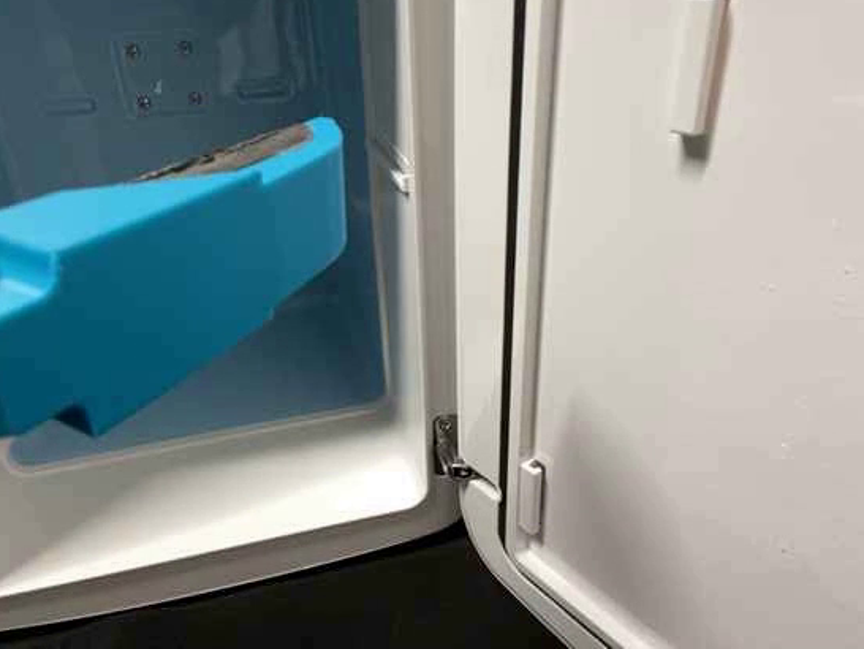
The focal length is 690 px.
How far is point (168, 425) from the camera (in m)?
0.391
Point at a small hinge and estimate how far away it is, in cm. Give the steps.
Position in the image: (450, 466)
Edge pixels: (436, 417), (457, 478)
Size in the image = √((457 − 436)² + (478 − 417)²) = 65 px
Actual size ≈ 2.9 cm
Depth = focal length × actual size ÷ size in the image = 690 × 2.9 ÷ 65 = 30.8 cm
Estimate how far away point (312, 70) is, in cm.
42.8
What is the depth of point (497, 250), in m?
0.245
